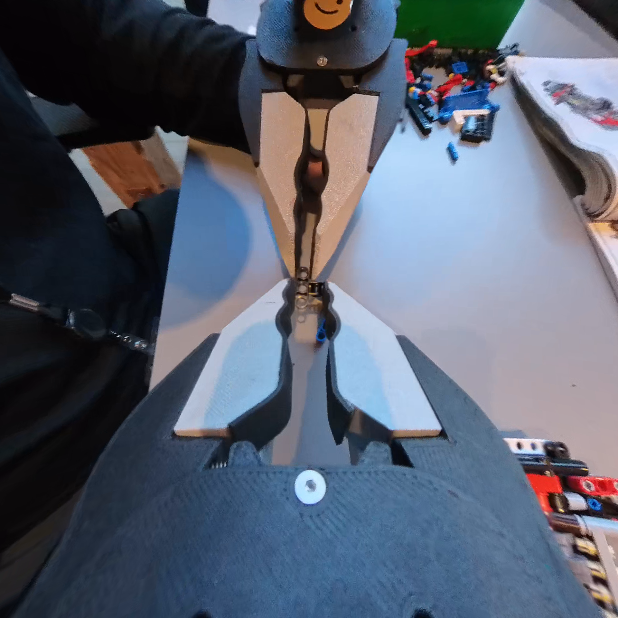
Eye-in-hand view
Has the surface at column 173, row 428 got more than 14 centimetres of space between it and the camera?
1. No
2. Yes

1

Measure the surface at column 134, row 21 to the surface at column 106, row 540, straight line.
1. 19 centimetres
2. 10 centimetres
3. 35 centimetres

3

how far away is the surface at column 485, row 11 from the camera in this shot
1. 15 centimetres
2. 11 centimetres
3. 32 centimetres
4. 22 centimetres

3

